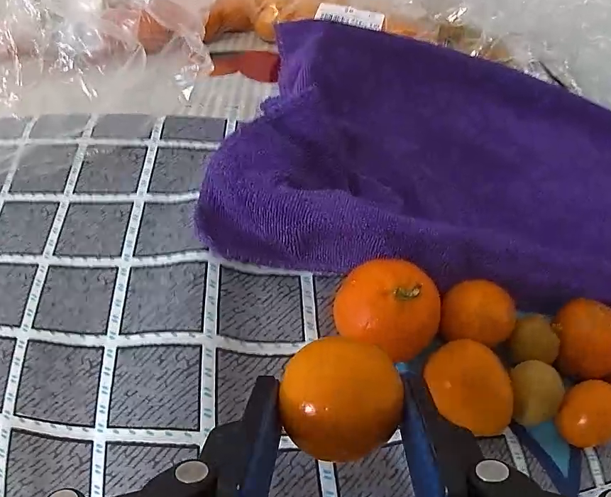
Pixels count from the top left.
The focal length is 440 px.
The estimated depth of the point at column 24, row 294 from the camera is 0.169 meters.
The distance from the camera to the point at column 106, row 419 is 0.143 meters.
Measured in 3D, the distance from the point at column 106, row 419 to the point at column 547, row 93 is 0.376 meters.
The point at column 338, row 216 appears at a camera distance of 0.172 meters.
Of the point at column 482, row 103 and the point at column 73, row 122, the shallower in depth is the point at column 73, row 122.
